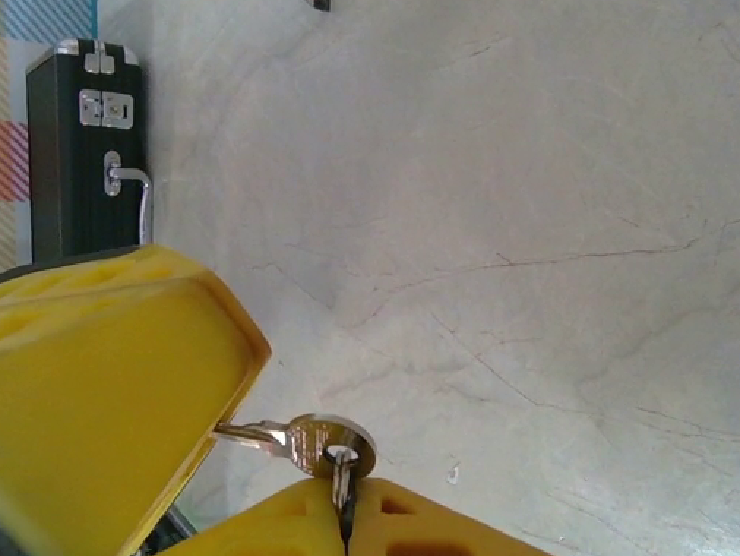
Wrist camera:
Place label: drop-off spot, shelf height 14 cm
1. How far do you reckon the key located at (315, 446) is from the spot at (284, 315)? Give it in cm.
25.2 cm.
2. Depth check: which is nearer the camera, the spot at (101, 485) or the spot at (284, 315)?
The spot at (101, 485).
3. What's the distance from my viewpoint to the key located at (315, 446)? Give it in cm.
8.7 cm.
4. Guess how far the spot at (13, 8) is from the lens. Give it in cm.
60.0 cm.
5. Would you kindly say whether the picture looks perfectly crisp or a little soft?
The picture looks a little soft and grainy, with fine details slightly blurred.
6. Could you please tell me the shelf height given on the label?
The shelf height on the label is 14 cm.
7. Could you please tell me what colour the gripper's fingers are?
The gripper's fingers are yellow.
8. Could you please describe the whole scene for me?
A robot gripper is at the lower left, with a small metal key at its fingers. Beneath it is a pale, marble-like surface with thin dark veins. A dark case with metal latches and a handle sits at the upper left, beside some patterned material.
